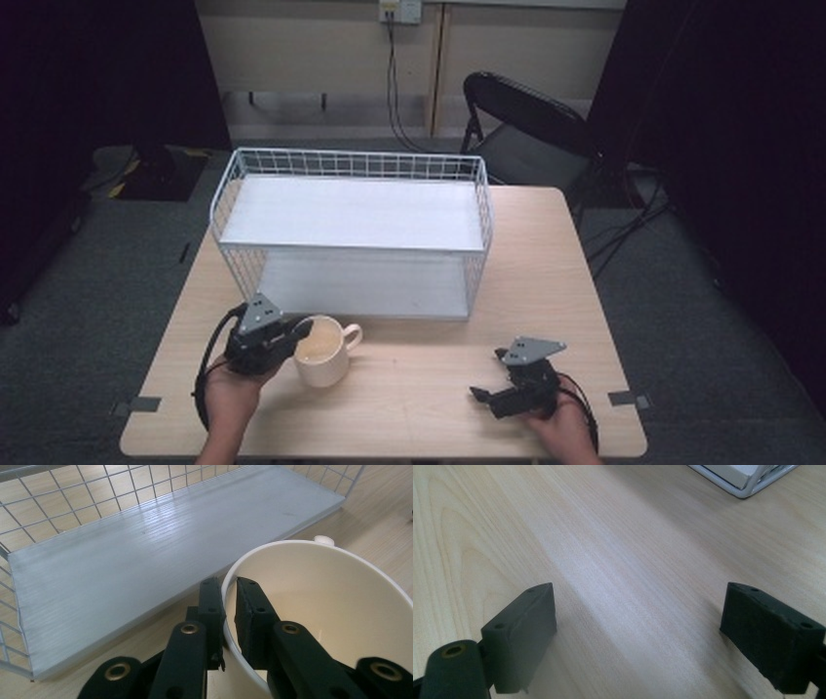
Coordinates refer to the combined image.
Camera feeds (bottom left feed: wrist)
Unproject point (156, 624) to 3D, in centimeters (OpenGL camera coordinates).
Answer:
(-4.6, -3.9, -19.3)

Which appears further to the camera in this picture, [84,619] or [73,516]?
[73,516]

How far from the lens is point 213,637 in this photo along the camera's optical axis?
8.0cm

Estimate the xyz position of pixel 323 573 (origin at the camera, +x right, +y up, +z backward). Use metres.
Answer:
(0.085, 0.006, -0.154)

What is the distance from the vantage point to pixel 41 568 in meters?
0.21

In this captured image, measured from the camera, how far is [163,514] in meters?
0.27

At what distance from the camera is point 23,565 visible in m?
0.21

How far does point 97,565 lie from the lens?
21.6 centimetres

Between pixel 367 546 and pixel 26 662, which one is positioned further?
pixel 367 546

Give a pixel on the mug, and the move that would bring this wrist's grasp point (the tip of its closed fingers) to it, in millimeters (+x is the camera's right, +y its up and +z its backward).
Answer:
(322,611), offset (82, -16, -54)

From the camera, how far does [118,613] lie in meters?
0.18

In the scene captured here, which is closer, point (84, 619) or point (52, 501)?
point (84, 619)

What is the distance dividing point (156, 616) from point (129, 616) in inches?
1.00

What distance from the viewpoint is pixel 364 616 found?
0.13 meters

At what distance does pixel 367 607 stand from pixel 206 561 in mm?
138

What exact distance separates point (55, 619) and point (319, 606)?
219mm

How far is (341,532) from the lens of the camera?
0.27 meters

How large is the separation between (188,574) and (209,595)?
11.9 centimetres
